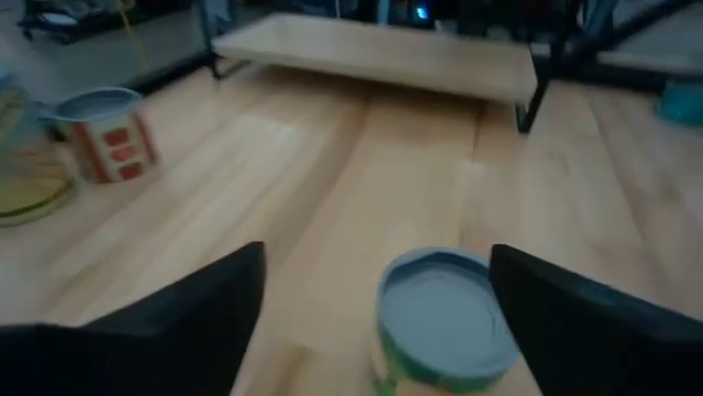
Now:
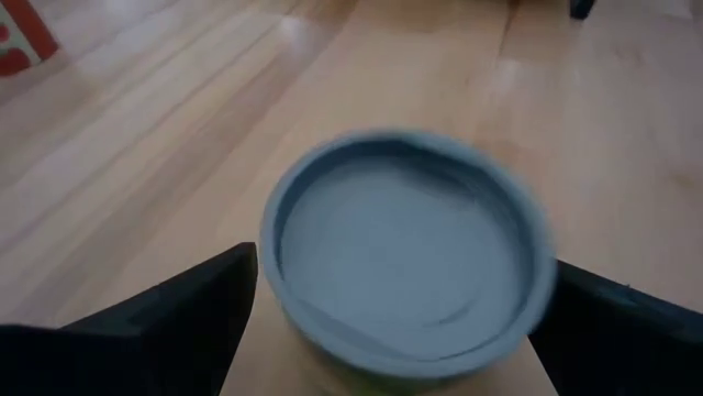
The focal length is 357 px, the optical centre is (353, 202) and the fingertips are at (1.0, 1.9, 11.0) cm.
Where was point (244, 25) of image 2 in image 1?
[287, 142]
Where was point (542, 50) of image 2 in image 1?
[501, 157]
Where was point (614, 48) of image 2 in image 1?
[550, 157]
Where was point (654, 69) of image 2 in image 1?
[577, 174]
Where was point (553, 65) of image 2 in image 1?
[509, 169]
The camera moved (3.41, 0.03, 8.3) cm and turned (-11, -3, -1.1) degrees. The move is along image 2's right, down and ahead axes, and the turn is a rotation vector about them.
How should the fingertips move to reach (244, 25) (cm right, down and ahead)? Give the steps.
In image 1: (287, 142)
Lens distortion: small
With the camera's turn undone = (287, 142) rotated by (11, 3, 1.1) degrees = (305, 68)
Parallax in x = 305 - 244 = 61 px
Pixels from centre = 305 - 353 = -48 px
Depth = (focal length · move right - pixels from centre · move ahead) / parallax = (357 · 3.41 - (-48) · 8.3) / 61 = (1217.37 - (-398.4)) / 61 = 1615.77 / 61 = 26.5 cm
Right of the camera = (x - centre x) · depth / focal length = (244 - 353) · 26.5 / 357 = -8.1 cm
Down from the camera = (y - centre y) · depth / focal length = (25 - 202) · 26.5 / 357 = -13.1 cm
From the fingertips = (right, down, depth) - fingertips = (-8.1, -13.1, 26.5) - (1.0, 1.9, 11.0) = (-9.1, -15.0, 15.5) cm
Would closing now pinch that exact spot? no
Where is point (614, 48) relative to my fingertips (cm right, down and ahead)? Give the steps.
In image 1: (550, 157)
Lens distortion: small
With the camera's turn undone = (550, 157) rotated by (11, 3, 1.1) degrees = (586, 86)
Parallax in y = 86 - 48 = 38 px
Pixels from centre = 86 - 202 = -116 px
Depth = (focal length · move down - pixels from centre · move ahead) / parallax = (357 · 0.03 - (-116) · 8.3) / 38 = (10.71 - (-962.8)) / 38 = 973.51 / 38 = 25.6 cm
Right of the camera ≈ 19.0 cm
Down from the camera ≈ -11.1 cm
From the fingertips = (right, down, depth) - fingertips = (19.0, -11.1, 25.6) - (1.0, 1.9, 11.0) = (18.0, -13.0, 14.6) cm
Would closing now pinch that exact spot? no
